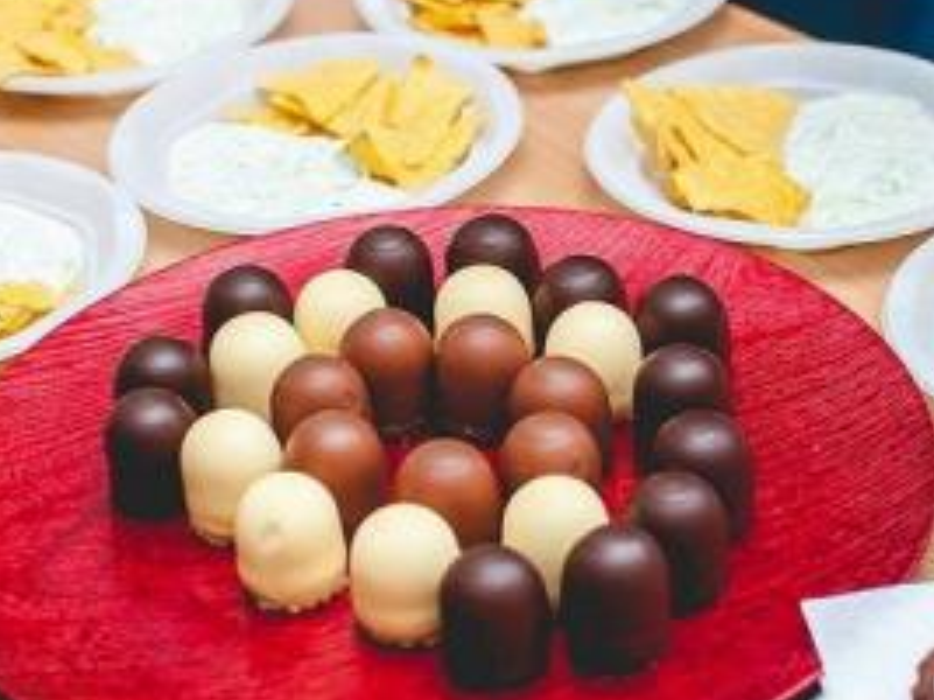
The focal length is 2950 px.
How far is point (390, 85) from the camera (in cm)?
148.6
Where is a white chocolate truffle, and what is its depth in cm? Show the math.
Location: (400, 572)
Opposite edges: (393, 642), (407, 502)
Size in pixels = √((407 - 393)² + (642 - 502)²) = 141 px
Actual size ≈ 5.2 cm
Depth = focal length × actual size / size in pixels = 2950 × 5.2 / 141 = 108.8 cm
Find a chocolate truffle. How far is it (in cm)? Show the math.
Location: (617, 600)
Opposite edges: (610, 673), (620, 526)
Size in pixels = √((620 - 610)² + (673 - 526)²) = 147 px
Actual size ≈ 5.3 cm
Depth = focal length × actual size / size in pixels = 2950 × 5.3 / 147 = 106.4 cm
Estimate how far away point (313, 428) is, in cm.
114.7
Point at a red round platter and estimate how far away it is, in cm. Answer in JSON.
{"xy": [344, 694], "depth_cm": 108.2}
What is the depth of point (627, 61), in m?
1.547
